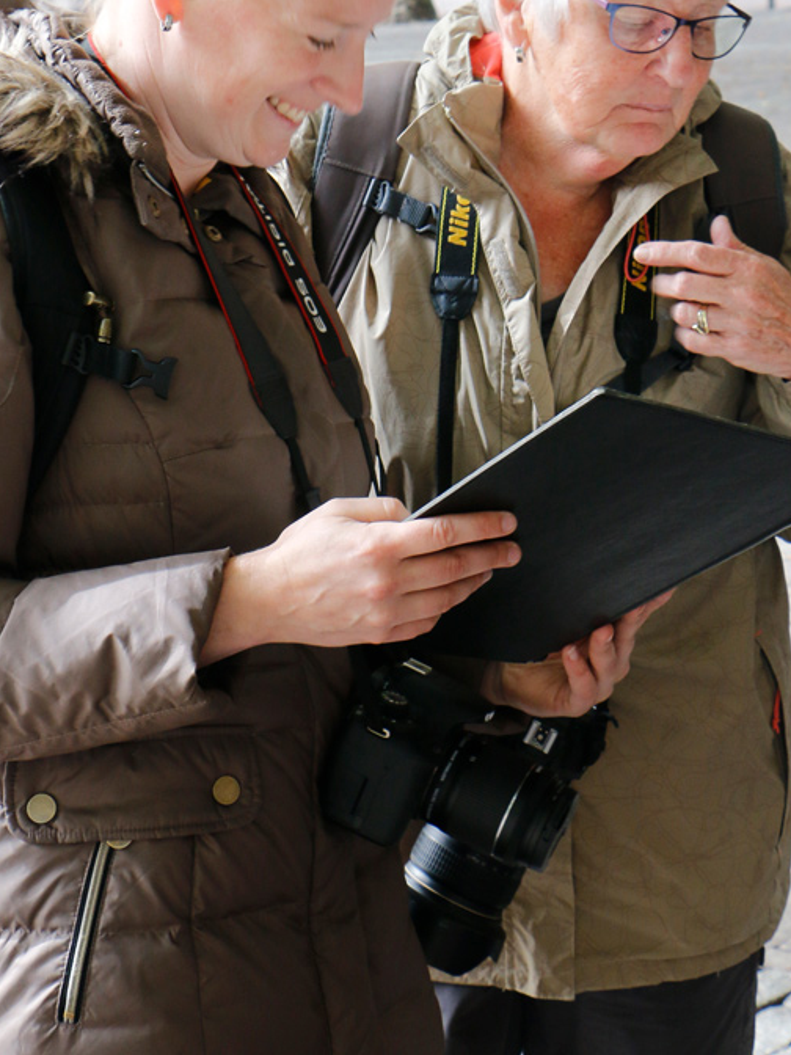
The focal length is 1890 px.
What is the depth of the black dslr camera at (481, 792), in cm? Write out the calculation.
Opposite edges: (507, 708), (434, 968)
True span ≈ 28.0 cm
Apparent span = sqrt((507 - 434)^2 + (968 - 708)^2) = 270 px
Distance = focal length * true span / apparent span = 1890 * 28.0 / 270 = 196.0 cm
